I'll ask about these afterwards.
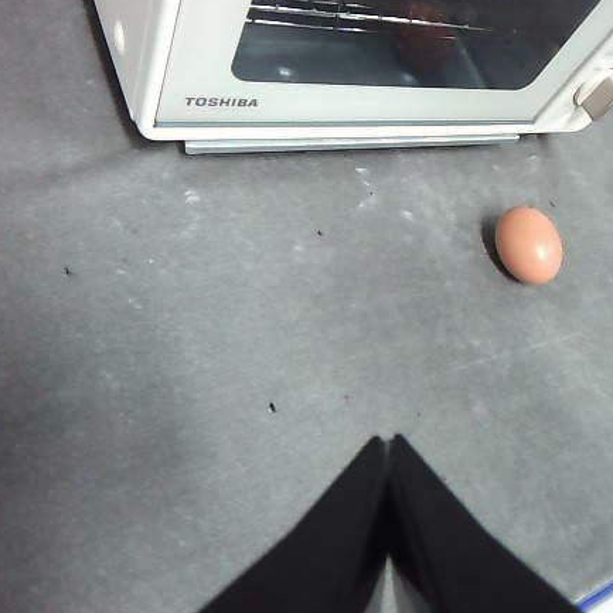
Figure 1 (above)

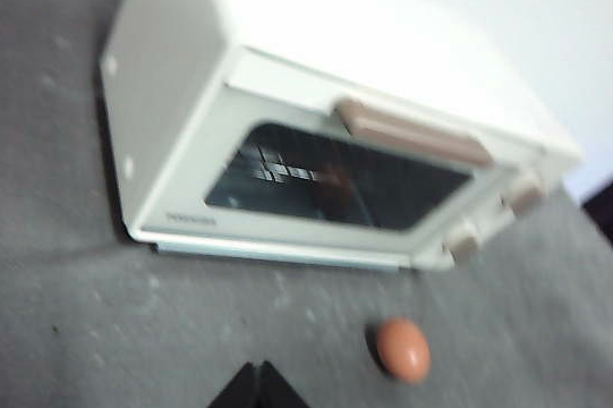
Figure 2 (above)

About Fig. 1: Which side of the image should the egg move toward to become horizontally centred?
left
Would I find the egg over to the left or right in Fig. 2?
right
